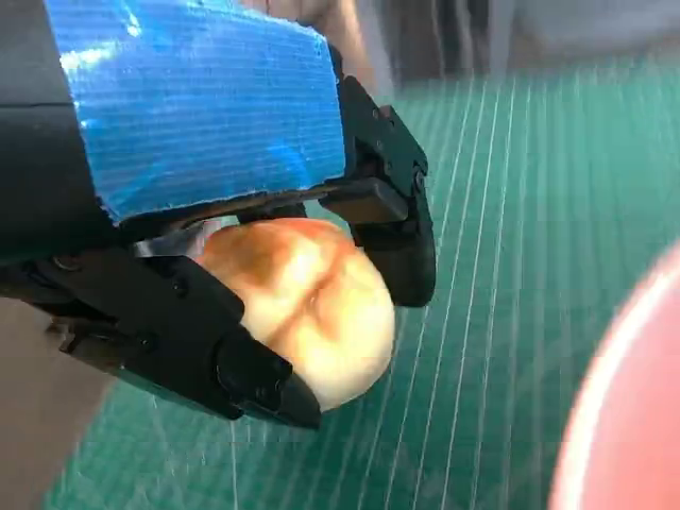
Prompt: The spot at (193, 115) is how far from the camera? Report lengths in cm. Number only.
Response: 6.3

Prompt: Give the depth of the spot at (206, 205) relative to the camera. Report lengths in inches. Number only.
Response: 2.6

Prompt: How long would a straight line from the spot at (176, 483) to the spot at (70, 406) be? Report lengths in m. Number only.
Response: 0.091

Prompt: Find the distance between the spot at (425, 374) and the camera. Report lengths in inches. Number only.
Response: 6.7

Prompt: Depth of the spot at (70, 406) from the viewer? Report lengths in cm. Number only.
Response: 22.0

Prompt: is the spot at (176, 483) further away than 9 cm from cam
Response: Yes.

